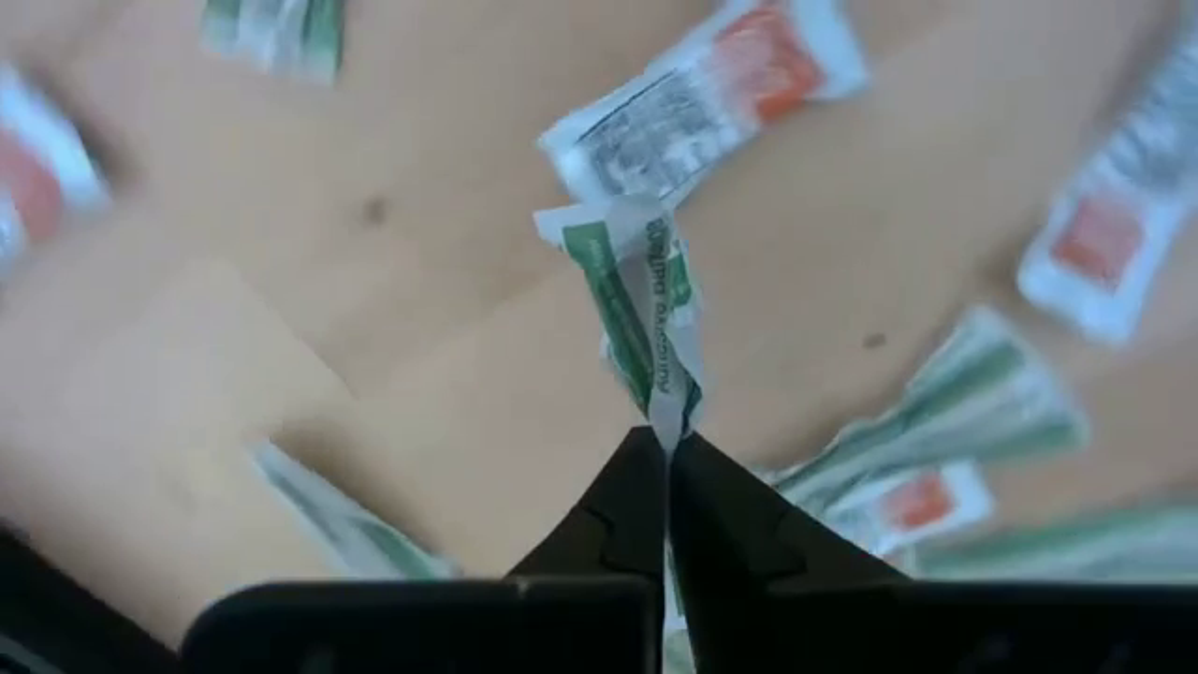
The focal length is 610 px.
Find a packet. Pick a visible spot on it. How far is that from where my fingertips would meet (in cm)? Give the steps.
Where the fingertips would meet: pixel (660, 449), depth ≈ 11.0 cm
Packet: pixel (768, 57), depth ≈ 11.3 cm
Forward = object depth − fingertip depth = 11.3 − 11.0 = 0.3 cm
Right of the fingertips ≈ 2.1 cm
Down from the fingertips ≈ -7.3 cm
Straight-line distance = √(forward² + right² + down²) = √(0.3² + 2.1² + (-7.3)²) = 7.6 cm
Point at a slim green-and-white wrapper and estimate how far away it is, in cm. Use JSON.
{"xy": [377, 553], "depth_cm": 17.3}
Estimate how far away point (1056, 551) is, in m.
0.167
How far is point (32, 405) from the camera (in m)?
0.155
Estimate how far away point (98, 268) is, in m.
0.139
